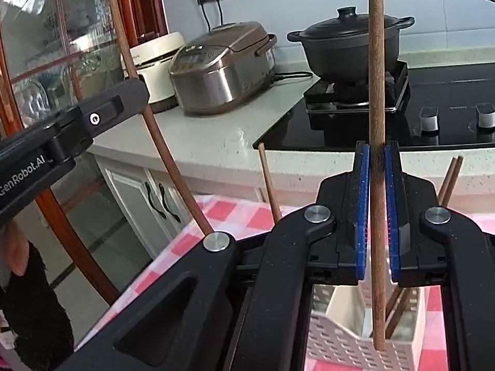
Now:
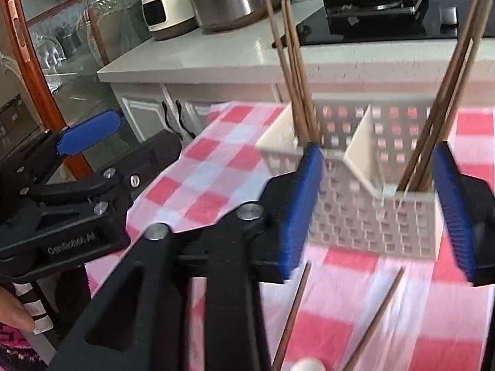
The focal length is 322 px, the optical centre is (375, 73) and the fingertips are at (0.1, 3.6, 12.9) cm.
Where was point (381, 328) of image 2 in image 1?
out of view
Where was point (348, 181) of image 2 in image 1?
[332, 328]
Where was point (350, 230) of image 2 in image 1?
[335, 352]
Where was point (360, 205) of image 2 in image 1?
[344, 342]
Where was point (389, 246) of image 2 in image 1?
[372, 364]
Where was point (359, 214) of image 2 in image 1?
[343, 345]
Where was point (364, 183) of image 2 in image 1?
[346, 331]
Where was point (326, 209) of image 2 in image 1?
[313, 339]
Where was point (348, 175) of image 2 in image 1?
[331, 324]
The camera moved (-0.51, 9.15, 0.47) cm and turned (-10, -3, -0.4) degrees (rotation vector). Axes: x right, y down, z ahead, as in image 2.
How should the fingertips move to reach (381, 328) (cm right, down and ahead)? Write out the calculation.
Same point in image 1: out of view, so can't triangulate
Estimated depth ~ 21.5 cm
Right of the camera ~ 0.5 cm
Down from the camera ~ 22.3 cm
Offset = (right, down, depth) - fingertips = (0.5, 22.3, 21.5) - (0.1, 3.6, 12.9) = (0.4, 18.7, 8.6) cm
If I closed now, would that point be between the fingertips? no
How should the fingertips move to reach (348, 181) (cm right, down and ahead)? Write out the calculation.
Same point in image 1: (332, 328)
Lens distortion: too large to triangulate
Estimated depth ~ 23.7 cm
Right of the camera ~ -2.0 cm
Down from the camera ~ 8.3 cm
Offset = (right, down, depth) - fingertips = (-2.0, 8.3, 23.7) - (0.1, 3.6, 12.9) = (-2.1, 4.7, 10.8) cm
If I closed now, would that point be between the fingertips? no
